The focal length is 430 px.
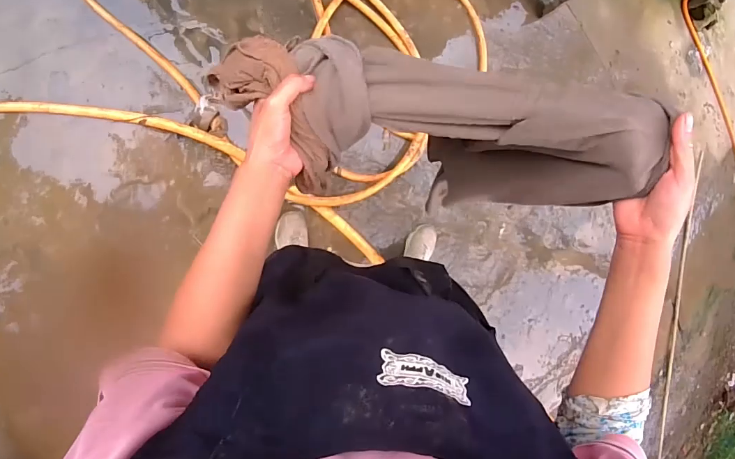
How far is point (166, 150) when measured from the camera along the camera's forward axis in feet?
3.998

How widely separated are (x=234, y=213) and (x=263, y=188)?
0.037 m

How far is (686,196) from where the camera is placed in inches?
10.94

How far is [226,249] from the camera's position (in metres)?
0.393

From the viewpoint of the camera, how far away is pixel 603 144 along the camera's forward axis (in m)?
0.310

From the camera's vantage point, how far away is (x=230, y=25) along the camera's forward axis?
1199 millimetres

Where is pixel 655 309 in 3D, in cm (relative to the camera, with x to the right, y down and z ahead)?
(25.7, 6.7, 31.5)

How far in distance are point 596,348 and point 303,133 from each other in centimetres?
36.4

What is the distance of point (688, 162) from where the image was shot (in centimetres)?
27.4

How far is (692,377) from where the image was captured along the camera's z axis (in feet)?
6.082

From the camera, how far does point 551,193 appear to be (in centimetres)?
41.0

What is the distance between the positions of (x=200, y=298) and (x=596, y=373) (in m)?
0.381

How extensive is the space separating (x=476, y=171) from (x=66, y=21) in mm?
1466

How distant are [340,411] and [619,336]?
267 millimetres

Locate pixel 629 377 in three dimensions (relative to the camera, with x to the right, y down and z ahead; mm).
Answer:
(243, 133, 325)

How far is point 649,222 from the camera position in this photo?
30.6 cm

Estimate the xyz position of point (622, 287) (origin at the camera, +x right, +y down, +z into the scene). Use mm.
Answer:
(224, 47, 327)
